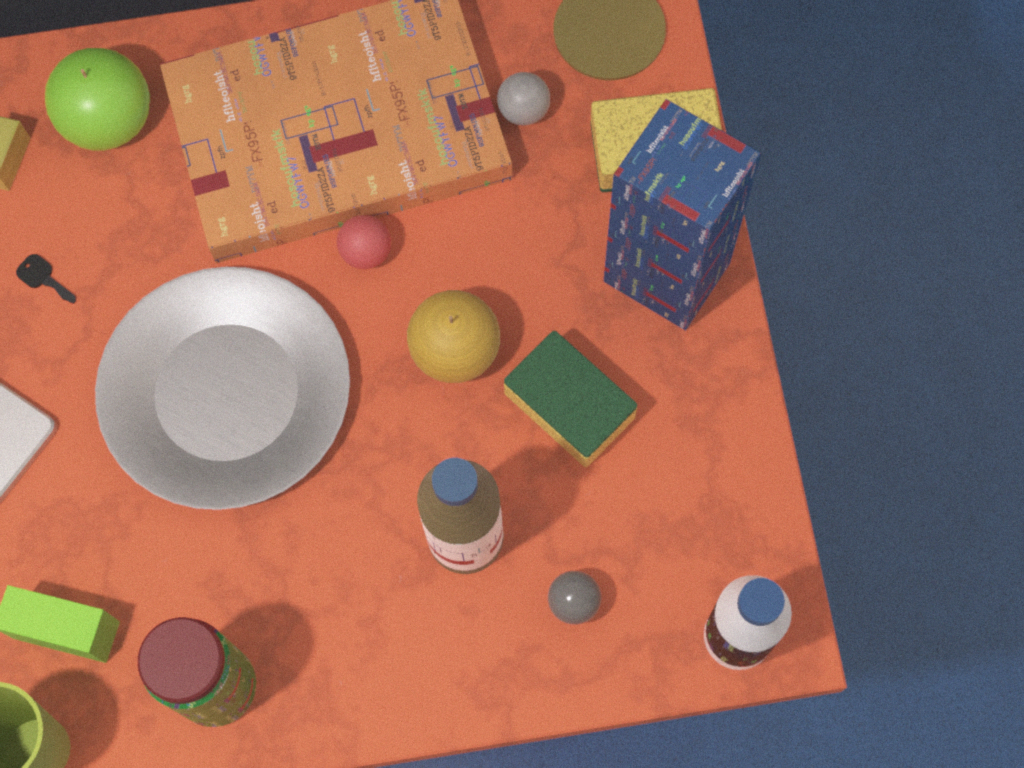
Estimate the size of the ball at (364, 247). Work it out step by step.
Actual span ≈ 4.1 cm
Edges: (364, 215), (364, 268)
Span in the image = 268 - 215 = 53 px
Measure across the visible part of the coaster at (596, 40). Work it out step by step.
Actual span ≈ 9.0 cm
Edges: (555, 40), (663, 40)
Span in the image = 663 - 555 = 108 px
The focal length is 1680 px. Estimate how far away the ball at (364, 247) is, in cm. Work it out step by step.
Depth = focal length × actual span / span in the image = 1680 × 4.1 / 53 = 130.0 cm
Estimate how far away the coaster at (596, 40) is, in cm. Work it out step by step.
Depth = focal length × actual span / span in the image = 1680 × 9.0 / 108 = 140.0 cm
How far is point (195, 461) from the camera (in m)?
1.291
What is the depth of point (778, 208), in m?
2.265
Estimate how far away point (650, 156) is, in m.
1.147
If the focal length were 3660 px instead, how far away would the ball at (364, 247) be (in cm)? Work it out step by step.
Depth = focal length × actual span / span in the image = 3660 × 4.1 / 53 = 283.1 cm
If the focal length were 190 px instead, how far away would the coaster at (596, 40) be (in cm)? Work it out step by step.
Depth = focal length × actual span / span in the image = 190 × 9.0 / 108 = 15.8 cm
